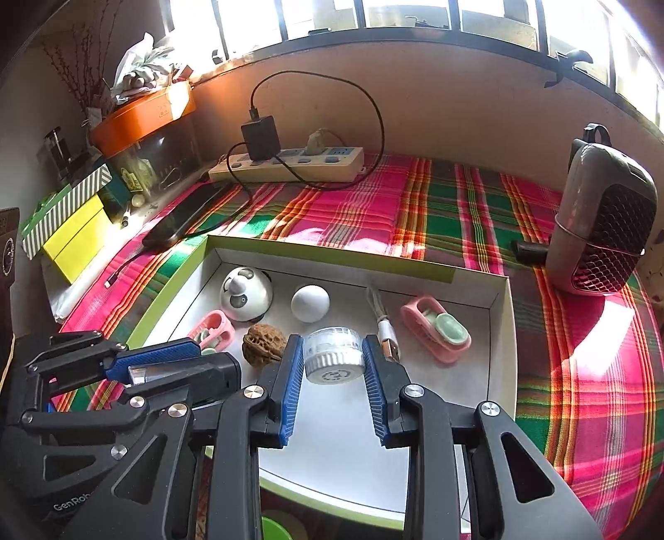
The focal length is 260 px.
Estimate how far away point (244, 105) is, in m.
0.398
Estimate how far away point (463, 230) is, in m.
0.228
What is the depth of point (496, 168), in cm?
31.6
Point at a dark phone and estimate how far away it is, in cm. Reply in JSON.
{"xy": [186, 215], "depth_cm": 29.9}
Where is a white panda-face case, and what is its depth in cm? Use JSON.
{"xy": [245, 292], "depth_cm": 17.8}
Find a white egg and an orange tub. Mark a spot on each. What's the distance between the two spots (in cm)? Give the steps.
White egg: at (311, 303), depth ≈ 16.2 cm
Orange tub: at (140, 116), depth ≈ 28.8 cm
Difference in the image plane ≈ 44.7 cm
Depth difference = 28.8 - 16.2 = 12.6 cm
Straight-line distance = sqrt(difference in the image plane^2 + depth difference^2) = sqrt(44.7^2 + 12.6^2) = 46.4 cm
